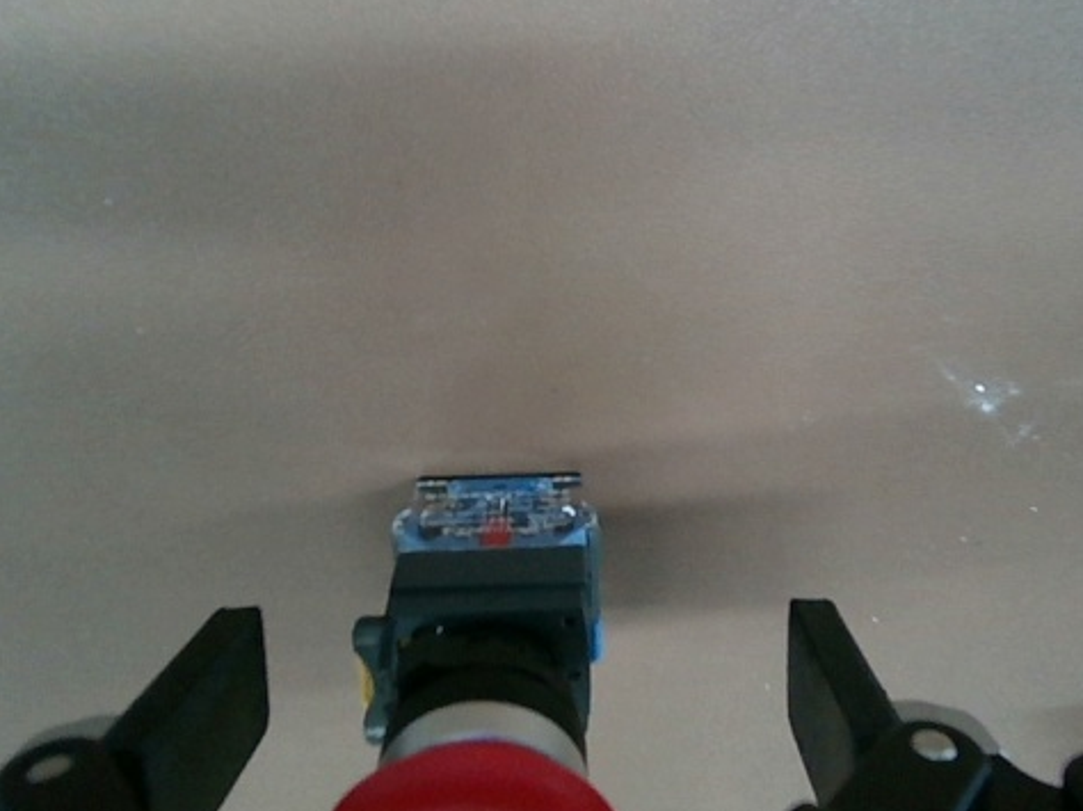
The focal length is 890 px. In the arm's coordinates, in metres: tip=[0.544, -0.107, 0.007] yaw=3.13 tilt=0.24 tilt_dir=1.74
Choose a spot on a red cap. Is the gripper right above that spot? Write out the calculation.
Red cap: at (485, 782)
Going straight down, the gripper lands at: (532, 565)
Offset right in the image ≈ -0.003 m
Offset up in the image ≈ 0.022 m (measured in the arm's xy plane; from this camera angle, the point appears below the landing spot)
Image right, in the arm's axes = (cos(yaw), sin(yaw)) = (cos(3.13), sin(3.13)) = (-1.000, 0.012)
Image up, in the arm's axes = (-sin(yaw), cos(yaw)) = (-0.012, -1.000)
Move = offset right × image right + offset up × image up = -0.003 × (-1.000, 0.012) + 0.022 × (-0.012, -1.000) = (0.003, -0.022) m
Goal = tip + move = (0.544, -0.107) + (0.003, -0.022) = (0.547, -0.129) m
Length of the move = √(0.003² + (-0.022)²) = 0.022 m
Lined up (within 0.02 m)? 0.022 ≥ 0.02, so no
